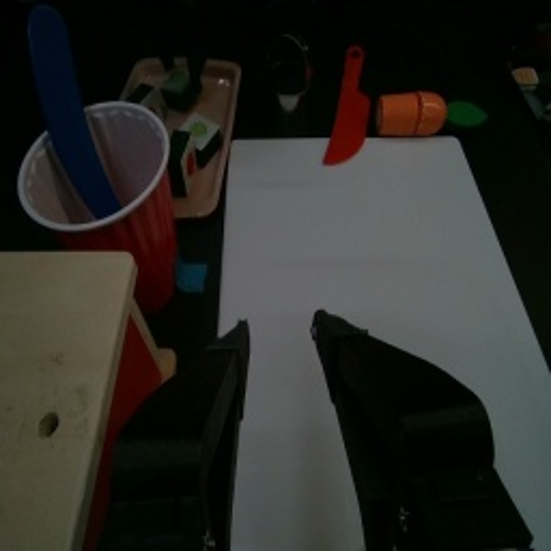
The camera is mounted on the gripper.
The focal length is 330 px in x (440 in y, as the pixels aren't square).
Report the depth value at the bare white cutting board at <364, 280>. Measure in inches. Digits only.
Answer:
11.7
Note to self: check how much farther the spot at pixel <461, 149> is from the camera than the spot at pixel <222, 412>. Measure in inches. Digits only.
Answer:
10.9
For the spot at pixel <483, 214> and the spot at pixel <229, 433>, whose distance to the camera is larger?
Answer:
spot at pixel <483, 214>
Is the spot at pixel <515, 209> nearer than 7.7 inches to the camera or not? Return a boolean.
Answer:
false
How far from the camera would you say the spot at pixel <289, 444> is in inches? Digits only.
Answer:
9.4
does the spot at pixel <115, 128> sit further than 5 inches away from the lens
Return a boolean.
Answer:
true
